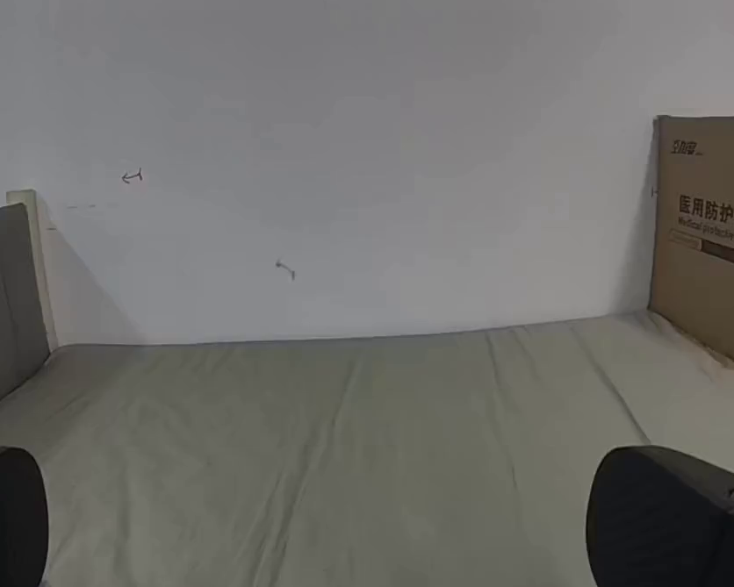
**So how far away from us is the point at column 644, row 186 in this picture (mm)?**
Close to 1107 millimeters.

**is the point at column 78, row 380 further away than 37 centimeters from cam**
Yes

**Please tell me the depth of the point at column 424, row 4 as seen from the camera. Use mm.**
Estimated at 928 millimeters.

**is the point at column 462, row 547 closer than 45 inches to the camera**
Yes

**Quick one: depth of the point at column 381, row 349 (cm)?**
Looks like 105 centimeters.

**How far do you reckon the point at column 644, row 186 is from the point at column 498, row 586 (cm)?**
About 102 centimeters, straight-line.

